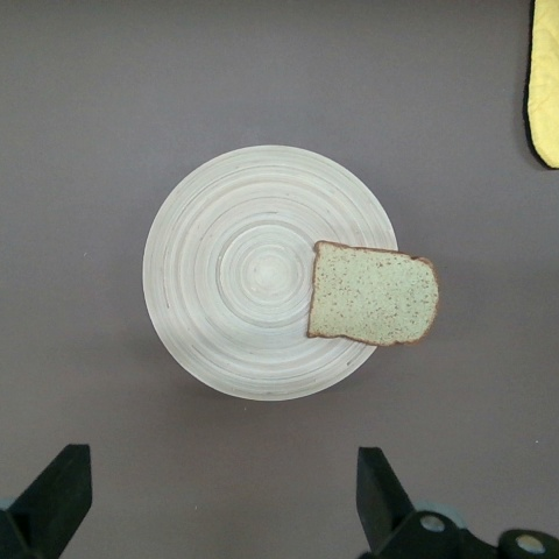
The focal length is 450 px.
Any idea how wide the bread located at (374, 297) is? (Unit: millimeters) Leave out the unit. 138
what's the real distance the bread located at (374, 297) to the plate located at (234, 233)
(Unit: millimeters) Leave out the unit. 180
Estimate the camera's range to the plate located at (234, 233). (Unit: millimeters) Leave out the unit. 544
